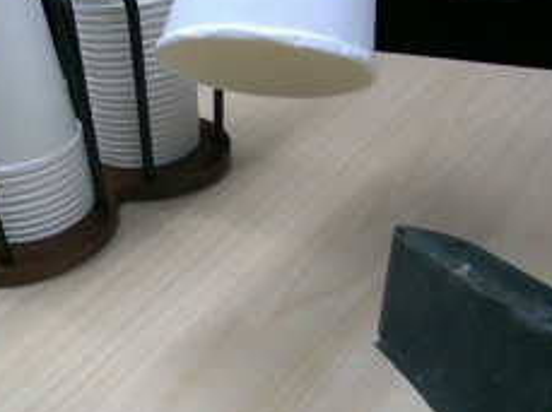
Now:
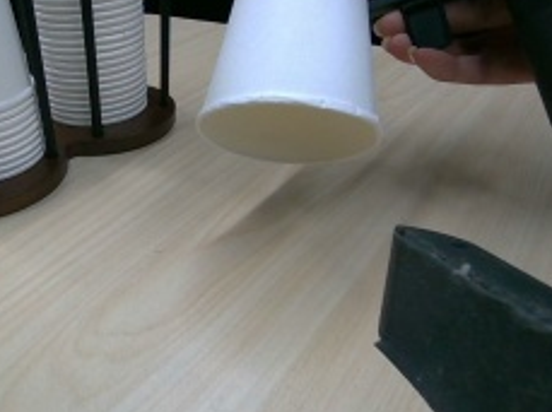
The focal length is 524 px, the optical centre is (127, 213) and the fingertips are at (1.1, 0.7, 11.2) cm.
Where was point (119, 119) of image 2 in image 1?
[172, 159]
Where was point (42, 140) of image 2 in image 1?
[90, 190]
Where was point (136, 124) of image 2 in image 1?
[190, 163]
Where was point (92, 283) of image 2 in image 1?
[159, 362]
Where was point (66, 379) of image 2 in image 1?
out of view
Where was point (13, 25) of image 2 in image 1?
[57, 69]
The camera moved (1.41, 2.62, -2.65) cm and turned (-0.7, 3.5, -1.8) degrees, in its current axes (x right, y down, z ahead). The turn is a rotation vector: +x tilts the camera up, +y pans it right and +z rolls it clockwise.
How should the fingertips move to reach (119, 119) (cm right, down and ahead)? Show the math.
Match in image 1: (172, 159)
Lens distortion: small
Without the rotation = (172, 159) rotated by (0.7, -3.5, 1.8) degrees = (142, 154)
Disparity in y = 154 − 119 = 35 px
Pixels from centre = 154 − 213 = -59 px
Depth = (focal length × move down − pixels from centre × move ahead) ÷ disparity = (524 × 2.62 − (-59) × (-2.65)) ÷ 35 = (1372.88 − 156.35) ÷ 35 = 1216.53 ÷ 35 = 34.8 cm
Right of the camera = (x − centre x) × depth ÷ focal length = (119 − 127) × 34.8 ÷ 524 = -0.5 cm
Down from the camera = (y − centre y) × depth ÷ focal length = (119 − 213) × 34.8 ÷ 524 = -6.2 cm
Offset = (right, down, depth) − fingertips = (-0.5, -6.2, 34.8) − (1.1, 0.7, 11.2) = (-1.6, -6.9, 23.6) cm
Between the fingers? no
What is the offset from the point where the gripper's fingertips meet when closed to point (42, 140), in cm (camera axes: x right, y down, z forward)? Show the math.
Match in image 1: (90, 190)
Lens distortion: small
Without the rotation = (90, 190) rotated by (0.7, -3.5, 1.8) degrees = (58, 182)
Disparity in y = 182 − 140 = 42 px
Pixels from centre = 182 − 213 = -31 px
Depth = (focal length × move down − pixels from centre × move ahead) ÷ disparity = (524 × 2.62 − (-31) × (-2.65)) ÷ 42 = (1372.88 − 82.15) ÷ 42 = 1290.73 ÷ 42 = 30.7 cm
Right of the camera = (x − centre x) × depth ÷ focal length = (42 − 127) × 30.7 ÷ 524 = -5.0 cm
Down from the camera = (y − centre y) × depth ÷ focal length = (140 − 213) × 30.7 ÷ 524 = -4.3 cm
Offset = (right, down, depth) − fingertips = (-5.0, -4.3, 30.7) − (1.1, 0.7, 11.2) = (-6.1, -5.0, 19.5) cm
Between the fingers? no
